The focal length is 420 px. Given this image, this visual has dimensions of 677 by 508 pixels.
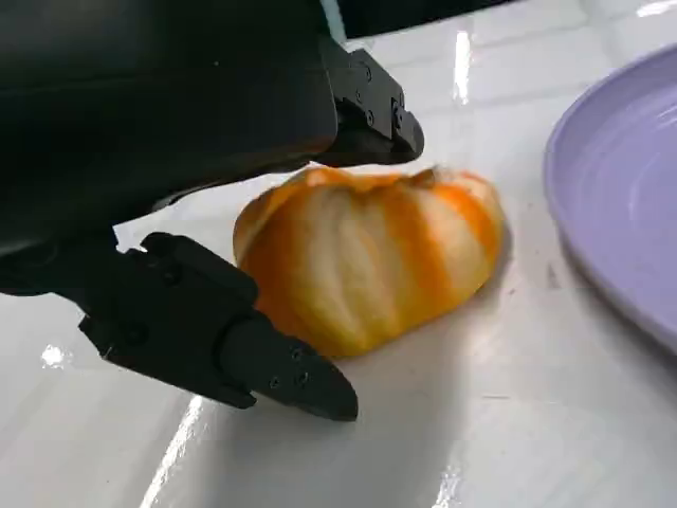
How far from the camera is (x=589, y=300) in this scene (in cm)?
14.1

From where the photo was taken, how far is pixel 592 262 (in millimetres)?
126

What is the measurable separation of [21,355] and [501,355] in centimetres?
23.5

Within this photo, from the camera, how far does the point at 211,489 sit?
134 millimetres

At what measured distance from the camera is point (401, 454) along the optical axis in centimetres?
12.4

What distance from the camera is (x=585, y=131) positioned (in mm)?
163

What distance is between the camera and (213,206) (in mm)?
268

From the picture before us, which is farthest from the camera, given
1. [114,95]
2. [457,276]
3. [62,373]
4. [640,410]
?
[62,373]

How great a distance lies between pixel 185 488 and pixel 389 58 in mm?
351

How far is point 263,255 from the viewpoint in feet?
0.46

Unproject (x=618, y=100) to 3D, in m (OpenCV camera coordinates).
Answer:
(0.111, -0.063, 0.167)

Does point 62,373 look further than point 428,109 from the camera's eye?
No

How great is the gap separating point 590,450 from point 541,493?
0.059 ft

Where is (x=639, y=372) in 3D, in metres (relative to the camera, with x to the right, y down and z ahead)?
(0.086, 0.034, 0.120)

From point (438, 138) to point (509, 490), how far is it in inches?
7.53

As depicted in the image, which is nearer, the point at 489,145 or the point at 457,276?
the point at 457,276

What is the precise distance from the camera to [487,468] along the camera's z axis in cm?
11.4

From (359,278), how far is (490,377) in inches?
2.06

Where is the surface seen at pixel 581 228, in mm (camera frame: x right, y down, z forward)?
(83, -10, 146)

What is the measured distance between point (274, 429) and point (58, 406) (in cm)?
10.9

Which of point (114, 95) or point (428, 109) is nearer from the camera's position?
point (114, 95)

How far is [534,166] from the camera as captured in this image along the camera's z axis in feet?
0.66

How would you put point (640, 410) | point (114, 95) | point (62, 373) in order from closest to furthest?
point (114, 95), point (640, 410), point (62, 373)
